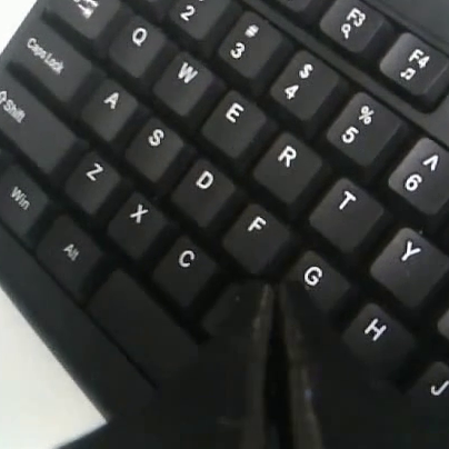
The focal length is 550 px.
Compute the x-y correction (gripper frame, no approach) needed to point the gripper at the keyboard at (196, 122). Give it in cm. Go 2.1 centimetres to the left and 4.0 centimetres up.
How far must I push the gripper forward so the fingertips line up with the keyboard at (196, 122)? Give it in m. Roughly 0.048 metres ahead of the tips.
